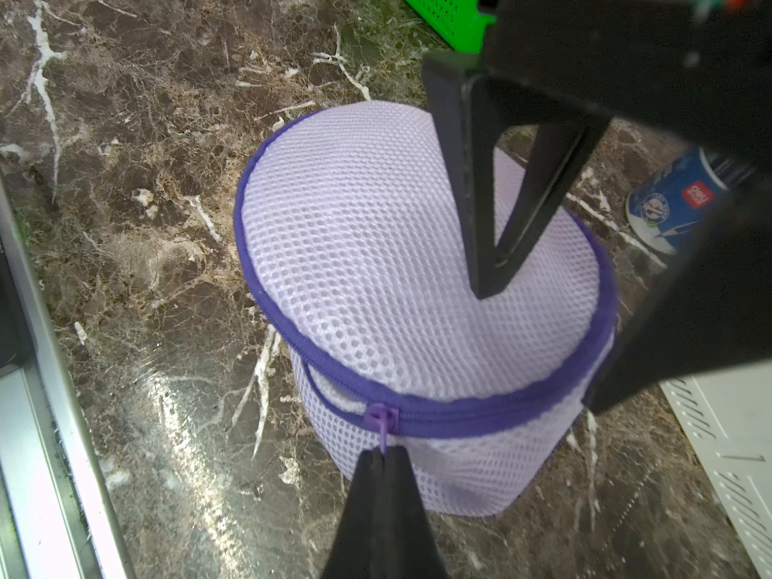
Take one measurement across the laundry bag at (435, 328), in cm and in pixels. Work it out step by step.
Real size ≈ 15.0 cm
Endpoints: (237, 189), (570, 424)
Apparent size = √((570 - 237)² + (424 - 189)²) = 408 px
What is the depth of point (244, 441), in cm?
20.8
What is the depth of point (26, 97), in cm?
28.0
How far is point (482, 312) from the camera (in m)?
0.117
